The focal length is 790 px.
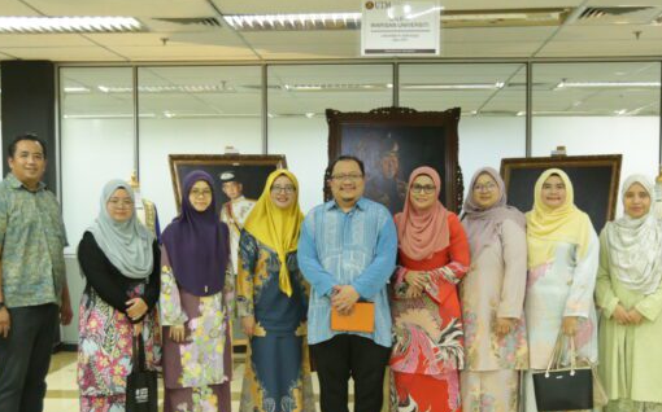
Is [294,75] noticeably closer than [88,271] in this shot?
No

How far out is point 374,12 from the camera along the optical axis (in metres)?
4.55

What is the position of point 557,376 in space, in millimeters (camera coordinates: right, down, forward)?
(1152, 870, 3933)

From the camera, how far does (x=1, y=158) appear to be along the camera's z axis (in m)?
7.91

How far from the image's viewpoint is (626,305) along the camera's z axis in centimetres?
401

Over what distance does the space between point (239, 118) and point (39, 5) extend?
2.75 m

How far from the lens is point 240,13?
5.59 meters

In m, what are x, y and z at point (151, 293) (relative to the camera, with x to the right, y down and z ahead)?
(-0.95, 0.47, 4.15)

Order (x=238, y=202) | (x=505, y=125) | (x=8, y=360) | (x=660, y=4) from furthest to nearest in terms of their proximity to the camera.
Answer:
(x=505, y=125) → (x=238, y=202) → (x=660, y=4) → (x=8, y=360)

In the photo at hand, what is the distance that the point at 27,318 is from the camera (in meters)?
3.97

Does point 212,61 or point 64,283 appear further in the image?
point 212,61

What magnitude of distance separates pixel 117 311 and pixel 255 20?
2653 mm

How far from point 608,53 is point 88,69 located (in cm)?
485

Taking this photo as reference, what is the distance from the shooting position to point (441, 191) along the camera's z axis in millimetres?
5408

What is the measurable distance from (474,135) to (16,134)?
4.38 metres

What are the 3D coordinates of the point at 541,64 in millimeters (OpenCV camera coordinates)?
(1973, -1317, 7462)

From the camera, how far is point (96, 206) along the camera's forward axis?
7890 mm

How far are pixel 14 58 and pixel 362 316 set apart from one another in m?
5.04

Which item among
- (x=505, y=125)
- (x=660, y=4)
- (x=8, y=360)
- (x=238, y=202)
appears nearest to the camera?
(x=8, y=360)

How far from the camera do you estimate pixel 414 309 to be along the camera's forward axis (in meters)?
4.12

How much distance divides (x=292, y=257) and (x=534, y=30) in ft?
10.0

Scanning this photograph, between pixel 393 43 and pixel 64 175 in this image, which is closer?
pixel 393 43

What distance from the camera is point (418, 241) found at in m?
4.11
